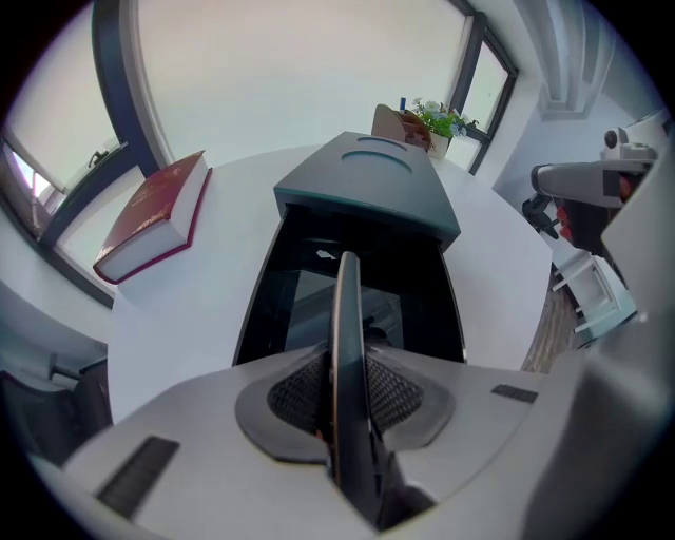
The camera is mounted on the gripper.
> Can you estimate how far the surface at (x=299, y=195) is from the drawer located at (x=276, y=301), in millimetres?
approx. 83 millimetres
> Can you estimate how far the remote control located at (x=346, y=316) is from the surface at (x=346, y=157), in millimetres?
approx. 167 millimetres
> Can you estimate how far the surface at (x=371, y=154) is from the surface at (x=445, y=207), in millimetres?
approx. 118 millimetres
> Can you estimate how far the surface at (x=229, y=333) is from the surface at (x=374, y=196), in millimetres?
approx. 164 millimetres
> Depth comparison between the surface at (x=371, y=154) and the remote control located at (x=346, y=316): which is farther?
the surface at (x=371, y=154)
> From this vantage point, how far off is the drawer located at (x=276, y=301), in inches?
approx. 4.6 inches
